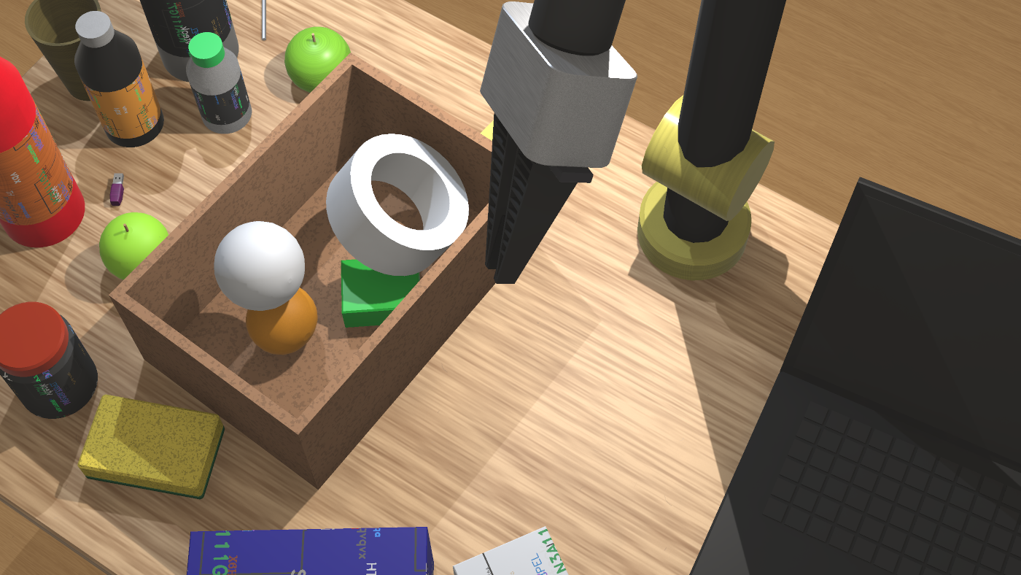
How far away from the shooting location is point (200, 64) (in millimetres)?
1267

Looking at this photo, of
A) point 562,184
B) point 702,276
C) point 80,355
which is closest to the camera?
point 562,184

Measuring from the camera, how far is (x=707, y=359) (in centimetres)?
123.0

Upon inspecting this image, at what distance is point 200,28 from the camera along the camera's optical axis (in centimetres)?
131.0

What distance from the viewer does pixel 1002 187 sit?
2.293 metres

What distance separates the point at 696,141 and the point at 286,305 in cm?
36.5

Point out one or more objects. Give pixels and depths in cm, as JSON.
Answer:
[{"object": "bottle", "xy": [217, 85], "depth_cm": 128.2}, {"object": "block", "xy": [370, 293], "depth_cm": 122.6}]

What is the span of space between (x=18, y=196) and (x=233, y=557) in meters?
0.385

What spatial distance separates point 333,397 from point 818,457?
40.4cm

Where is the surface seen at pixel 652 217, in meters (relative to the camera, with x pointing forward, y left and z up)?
(1.258, -0.126, 0.062)

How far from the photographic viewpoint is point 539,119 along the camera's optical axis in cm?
74.8

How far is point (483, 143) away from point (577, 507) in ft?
1.030

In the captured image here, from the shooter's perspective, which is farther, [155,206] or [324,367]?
[155,206]

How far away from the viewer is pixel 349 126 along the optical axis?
1296mm

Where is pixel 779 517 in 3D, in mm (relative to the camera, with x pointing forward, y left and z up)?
(1149, -218, -187)

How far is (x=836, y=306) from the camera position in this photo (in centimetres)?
115.3

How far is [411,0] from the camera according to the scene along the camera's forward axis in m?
2.485

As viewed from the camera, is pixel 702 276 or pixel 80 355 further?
pixel 702 276
